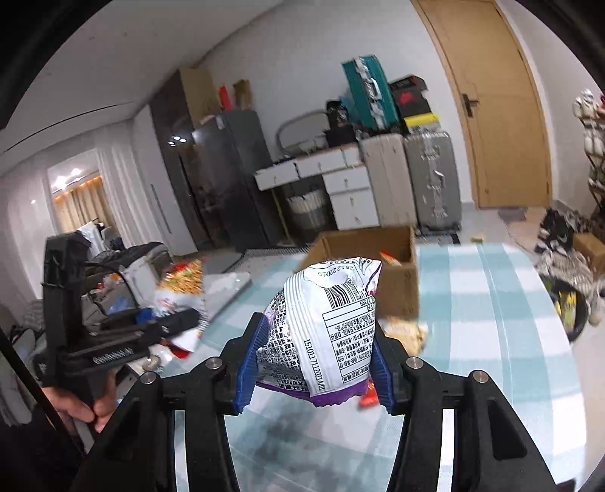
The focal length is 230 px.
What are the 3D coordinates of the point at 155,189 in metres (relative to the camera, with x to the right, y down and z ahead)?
(-2.462, -1.131, 2.876)

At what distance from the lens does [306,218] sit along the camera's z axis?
2148 mm

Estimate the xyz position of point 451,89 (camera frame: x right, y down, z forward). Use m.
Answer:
(1.255, -1.576, 1.379)

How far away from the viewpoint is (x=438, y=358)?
0.886 ft

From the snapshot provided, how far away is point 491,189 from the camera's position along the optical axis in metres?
1.68

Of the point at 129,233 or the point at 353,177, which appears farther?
the point at 129,233

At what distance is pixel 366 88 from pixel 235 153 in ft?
4.56

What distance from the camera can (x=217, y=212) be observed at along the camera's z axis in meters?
2.64

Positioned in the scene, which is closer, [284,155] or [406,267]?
[406,267]

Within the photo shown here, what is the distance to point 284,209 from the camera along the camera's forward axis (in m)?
2.34

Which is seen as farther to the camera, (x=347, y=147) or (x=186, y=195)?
(x=186, y=195)

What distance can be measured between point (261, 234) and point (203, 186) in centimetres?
102.2

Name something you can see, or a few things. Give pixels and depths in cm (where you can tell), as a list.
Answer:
- yellowish packet (408, 333): 31.5 cm
- box (393, 257)

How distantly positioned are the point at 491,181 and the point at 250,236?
2.62 meters

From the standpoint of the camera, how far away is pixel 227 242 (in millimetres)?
2824

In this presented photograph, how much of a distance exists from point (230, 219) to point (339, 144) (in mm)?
1500

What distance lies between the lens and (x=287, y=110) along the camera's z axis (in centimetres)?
210.0

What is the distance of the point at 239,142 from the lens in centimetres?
205.5
